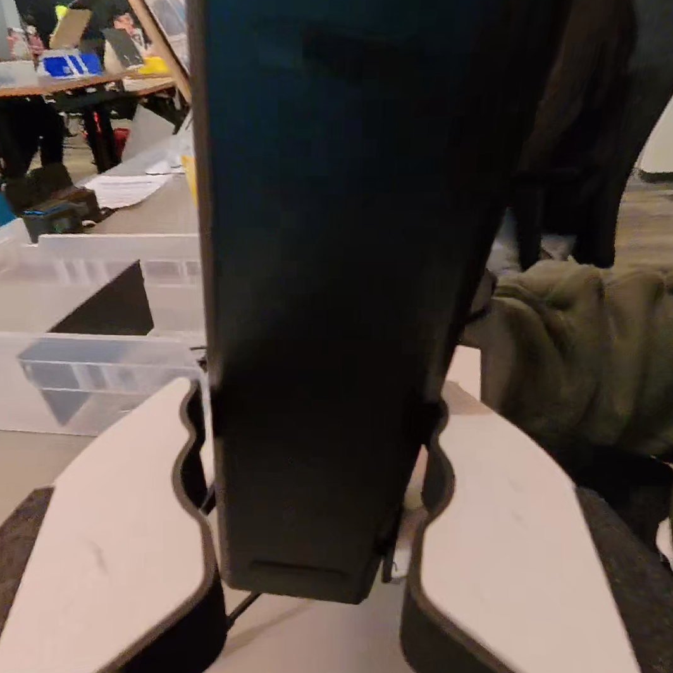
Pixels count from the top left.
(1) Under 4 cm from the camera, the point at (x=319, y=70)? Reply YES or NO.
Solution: NO.
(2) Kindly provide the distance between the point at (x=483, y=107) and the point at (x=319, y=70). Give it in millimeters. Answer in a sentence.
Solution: Going straight from the point at (x=483, y=107) to the point at (x=319, y=70) covers 23 mm.
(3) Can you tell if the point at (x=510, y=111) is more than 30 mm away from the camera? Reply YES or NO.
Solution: YES.
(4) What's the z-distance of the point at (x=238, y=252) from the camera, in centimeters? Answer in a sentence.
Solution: Looking through the camera, the point at (x=238, y=252) is about 9.1 cm away.
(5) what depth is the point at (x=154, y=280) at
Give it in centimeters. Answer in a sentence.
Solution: The range from the camera to the point at (x=154, y=280) is 55.3 cm.
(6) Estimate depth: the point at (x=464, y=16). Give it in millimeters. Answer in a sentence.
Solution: The range from the camera to the point at (x=464, y=16) is 73 mm.
